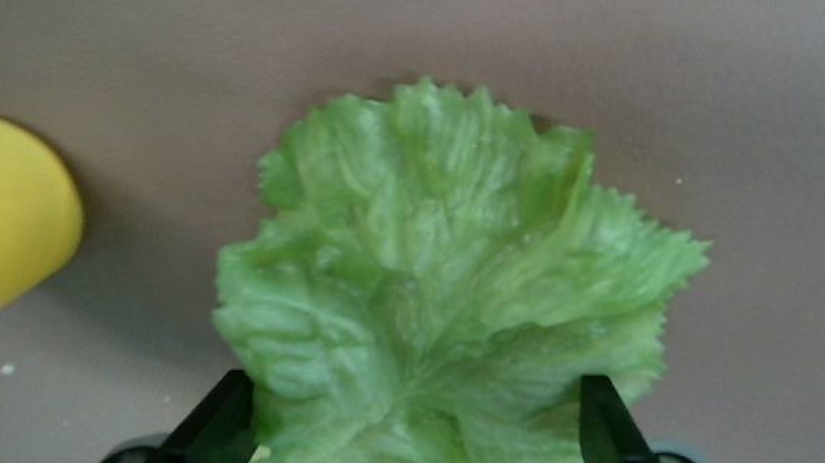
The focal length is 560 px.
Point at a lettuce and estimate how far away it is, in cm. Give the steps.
Position in the image: (443, 270)
Edges: (213, 314), (685, 282)
Apparent span = √((685 - 213)² + (314 - 282)²) = 473 px
True span ≈ 11.6 cm
Depth = focal length · true span / apparent span = 560 · 11.6 / 473 = 13.7 cm
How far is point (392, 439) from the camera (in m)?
0.149
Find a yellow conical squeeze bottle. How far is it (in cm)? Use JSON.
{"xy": [39, 199], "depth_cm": 13.2}
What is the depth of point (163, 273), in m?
0.155
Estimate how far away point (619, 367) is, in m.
0.135
